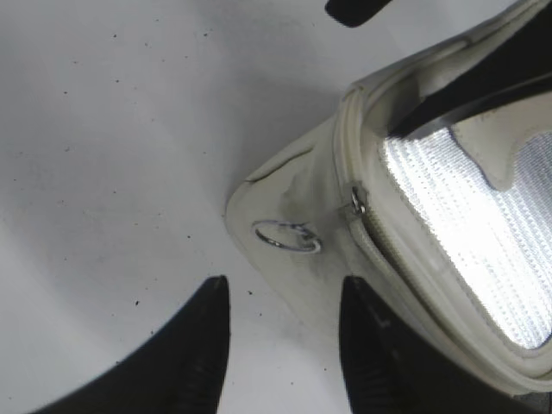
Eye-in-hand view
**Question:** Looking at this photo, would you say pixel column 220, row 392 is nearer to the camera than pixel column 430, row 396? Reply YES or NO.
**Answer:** NO

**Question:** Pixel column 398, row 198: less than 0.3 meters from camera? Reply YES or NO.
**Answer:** YES

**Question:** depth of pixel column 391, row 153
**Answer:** 0.150 meters

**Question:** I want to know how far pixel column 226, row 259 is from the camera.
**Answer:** 0.261 meters

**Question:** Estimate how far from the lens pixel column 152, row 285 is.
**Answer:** 0.240 meters

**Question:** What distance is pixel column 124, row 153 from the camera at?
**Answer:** 0.252 meters

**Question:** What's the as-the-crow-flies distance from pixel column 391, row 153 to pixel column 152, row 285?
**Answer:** 0.157 meters

